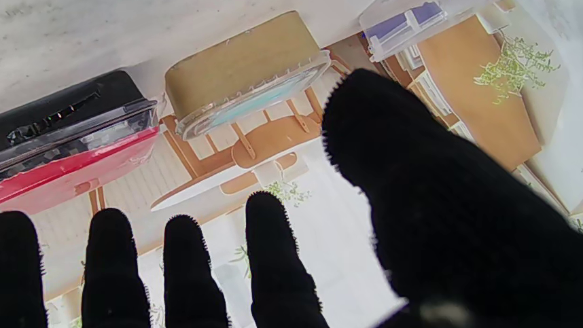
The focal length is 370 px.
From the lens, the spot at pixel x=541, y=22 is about 36.5 inches away.
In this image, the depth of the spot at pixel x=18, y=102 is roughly 9.0 inches.
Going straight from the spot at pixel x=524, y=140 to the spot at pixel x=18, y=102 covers 38.5 inches.
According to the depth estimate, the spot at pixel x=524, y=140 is 36.2 inches from the camera.
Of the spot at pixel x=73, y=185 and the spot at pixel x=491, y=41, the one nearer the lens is the spot at pixel x=73, y=185.
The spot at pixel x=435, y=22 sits 18.4 inches from the camera.
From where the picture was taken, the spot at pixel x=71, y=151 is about 9.7 inches away.
